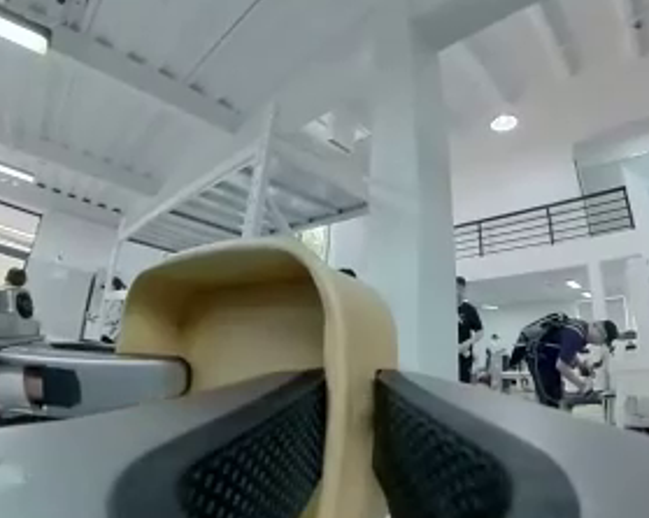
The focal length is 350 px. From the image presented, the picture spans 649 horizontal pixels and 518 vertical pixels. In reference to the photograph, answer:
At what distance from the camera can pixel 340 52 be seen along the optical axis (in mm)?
1759

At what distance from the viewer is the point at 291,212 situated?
1.675 m

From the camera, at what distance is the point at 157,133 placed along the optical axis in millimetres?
2959

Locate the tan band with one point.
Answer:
(250, 319)

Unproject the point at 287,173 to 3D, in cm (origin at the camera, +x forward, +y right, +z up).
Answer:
(127.2, -14.0, 31.3)

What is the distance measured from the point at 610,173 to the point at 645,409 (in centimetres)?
504.6

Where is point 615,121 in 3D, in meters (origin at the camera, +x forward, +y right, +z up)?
(4.887, 5.280, 2.371)

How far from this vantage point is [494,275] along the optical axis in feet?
20.801

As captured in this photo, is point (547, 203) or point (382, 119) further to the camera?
point (547, 203)

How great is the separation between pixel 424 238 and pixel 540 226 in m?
5.899

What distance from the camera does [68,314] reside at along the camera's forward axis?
4.444 metres

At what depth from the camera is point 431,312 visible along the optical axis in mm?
1072

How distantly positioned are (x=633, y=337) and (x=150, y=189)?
631.8cm

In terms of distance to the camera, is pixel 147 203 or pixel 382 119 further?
pixel 147 203

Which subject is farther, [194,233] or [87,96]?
[87,96]

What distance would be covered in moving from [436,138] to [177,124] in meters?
2.355

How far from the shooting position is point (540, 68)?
209.63 inches

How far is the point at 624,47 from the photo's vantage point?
4.342 m
